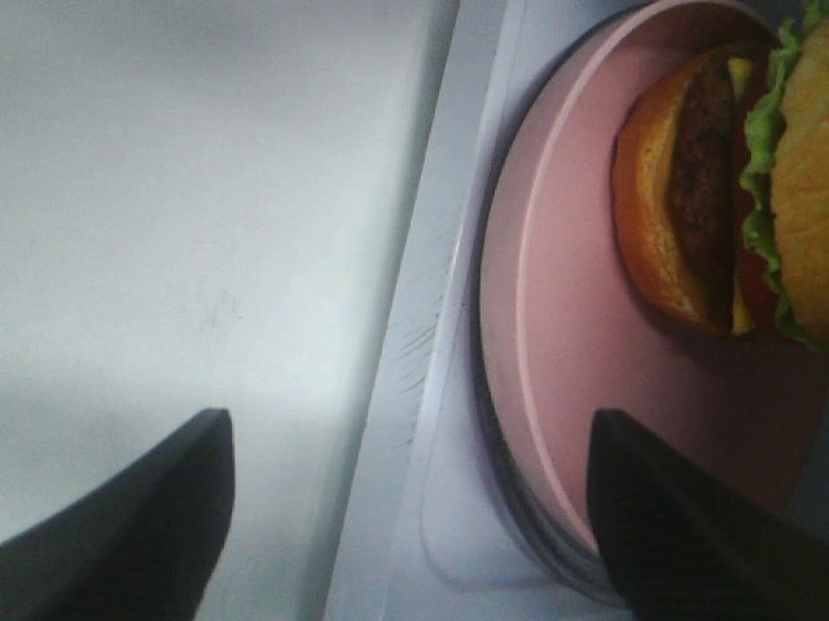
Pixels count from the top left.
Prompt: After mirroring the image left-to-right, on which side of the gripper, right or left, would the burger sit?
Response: Left

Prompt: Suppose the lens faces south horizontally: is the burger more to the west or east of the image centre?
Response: West

